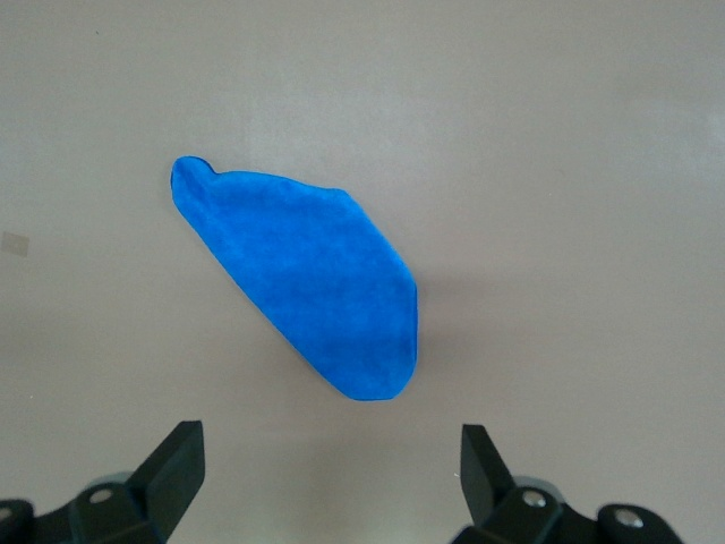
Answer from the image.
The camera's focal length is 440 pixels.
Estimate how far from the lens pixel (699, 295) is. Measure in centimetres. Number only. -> 56.0
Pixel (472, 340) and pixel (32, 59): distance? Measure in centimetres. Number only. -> 60.6
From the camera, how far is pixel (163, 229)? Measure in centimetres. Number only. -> 52.1
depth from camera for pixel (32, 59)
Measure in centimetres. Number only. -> 48.3
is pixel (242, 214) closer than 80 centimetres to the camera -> Yes
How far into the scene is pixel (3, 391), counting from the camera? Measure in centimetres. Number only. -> 54.5
